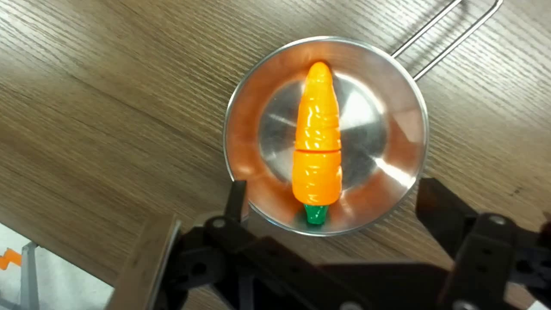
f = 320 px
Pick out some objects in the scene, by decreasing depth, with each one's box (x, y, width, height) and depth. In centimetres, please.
silver metal pan: [223, 0, 280, 236], 22.5 cm
orange toy carrot: [292, 62, 50, 162], 20.0 cm

